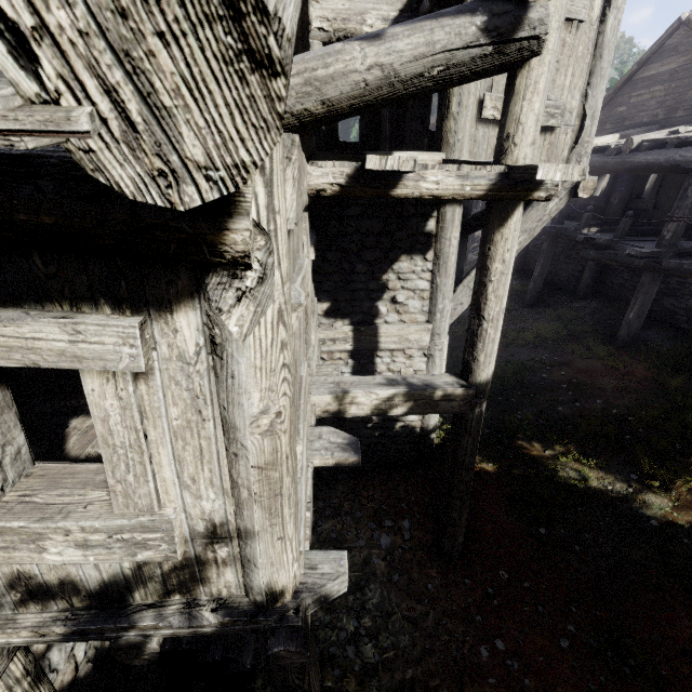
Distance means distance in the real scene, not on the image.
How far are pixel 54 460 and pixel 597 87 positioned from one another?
8.70 meters

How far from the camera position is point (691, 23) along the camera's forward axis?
411 inches

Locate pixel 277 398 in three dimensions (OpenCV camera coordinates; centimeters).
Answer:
(-36, 27, 179)

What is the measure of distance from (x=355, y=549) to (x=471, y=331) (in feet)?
16.1

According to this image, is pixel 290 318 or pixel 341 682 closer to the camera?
pixel 290 318

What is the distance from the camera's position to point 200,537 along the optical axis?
2.20 meters

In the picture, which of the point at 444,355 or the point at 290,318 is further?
the point at 444,355

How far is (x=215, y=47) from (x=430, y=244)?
19.4 ft

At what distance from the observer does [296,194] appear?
1.69 metres

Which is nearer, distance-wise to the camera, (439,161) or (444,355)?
(439,161)

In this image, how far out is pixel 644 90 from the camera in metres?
12.0

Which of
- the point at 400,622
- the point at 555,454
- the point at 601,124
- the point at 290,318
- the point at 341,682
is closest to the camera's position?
the point at 290,318

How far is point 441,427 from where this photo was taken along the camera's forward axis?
8883 mm

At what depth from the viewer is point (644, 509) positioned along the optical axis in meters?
6.22

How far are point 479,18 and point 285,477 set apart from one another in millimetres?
4078

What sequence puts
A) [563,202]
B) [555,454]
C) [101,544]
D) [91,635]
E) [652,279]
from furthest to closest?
[652,279], [555,454], [563,202], [91,635], [101,544]

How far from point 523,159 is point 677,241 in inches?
329

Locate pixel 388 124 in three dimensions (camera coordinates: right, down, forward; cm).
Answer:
(115, -596, 933)

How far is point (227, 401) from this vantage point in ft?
5.72

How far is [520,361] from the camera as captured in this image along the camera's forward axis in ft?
33.3

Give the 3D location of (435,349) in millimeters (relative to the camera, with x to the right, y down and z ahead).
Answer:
(1792, 76, 6949)

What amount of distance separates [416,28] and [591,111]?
13.7 feet

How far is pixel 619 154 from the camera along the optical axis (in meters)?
10.5
